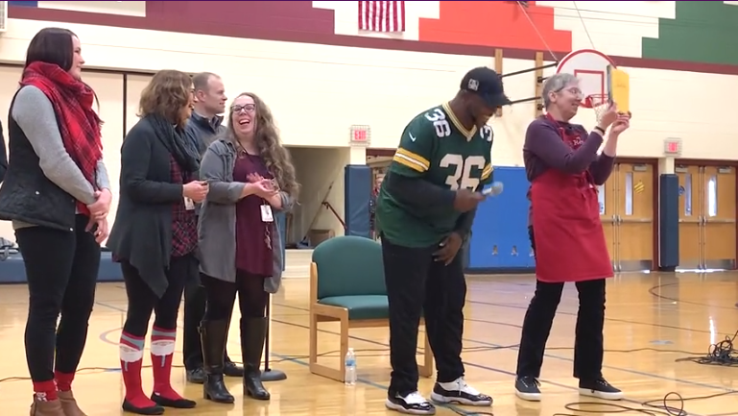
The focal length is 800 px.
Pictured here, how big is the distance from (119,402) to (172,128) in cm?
120

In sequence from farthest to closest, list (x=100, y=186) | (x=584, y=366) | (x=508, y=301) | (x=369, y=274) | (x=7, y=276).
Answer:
1. (x=7, y=276)
2. (x=508, y=301)
3. (x=369, y=274)
4. (x=584, y=366)
5. (x=100, y=186)

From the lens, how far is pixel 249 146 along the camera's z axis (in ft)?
12.0

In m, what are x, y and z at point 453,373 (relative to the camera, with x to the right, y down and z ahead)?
(0.37, 0.72, 3.48)

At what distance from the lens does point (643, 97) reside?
14.0 m

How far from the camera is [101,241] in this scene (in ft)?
9.63

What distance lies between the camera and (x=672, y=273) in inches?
545

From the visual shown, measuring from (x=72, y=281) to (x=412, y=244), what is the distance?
1.31m

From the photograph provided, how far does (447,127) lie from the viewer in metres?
3.22

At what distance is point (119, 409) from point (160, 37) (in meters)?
9.03

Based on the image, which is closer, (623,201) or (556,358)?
(556,358)

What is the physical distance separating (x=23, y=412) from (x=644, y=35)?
13083 millimetres

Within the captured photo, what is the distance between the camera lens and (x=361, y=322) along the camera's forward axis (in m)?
4.07

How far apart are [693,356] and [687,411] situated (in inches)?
62.6

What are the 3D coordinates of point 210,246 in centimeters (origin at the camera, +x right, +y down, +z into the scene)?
(-68, 16, 342)

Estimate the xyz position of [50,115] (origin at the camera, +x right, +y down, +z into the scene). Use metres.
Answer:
(-1.09, -0.31, 2.74)

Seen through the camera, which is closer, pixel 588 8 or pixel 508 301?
pixel 508 301

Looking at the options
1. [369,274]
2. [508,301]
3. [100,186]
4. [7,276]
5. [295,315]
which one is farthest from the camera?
[7,276]

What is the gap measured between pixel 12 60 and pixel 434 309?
29.9ft

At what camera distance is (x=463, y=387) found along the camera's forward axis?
3.46 metres

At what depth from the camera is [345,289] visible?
433cm

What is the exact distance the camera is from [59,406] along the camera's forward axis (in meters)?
2.85
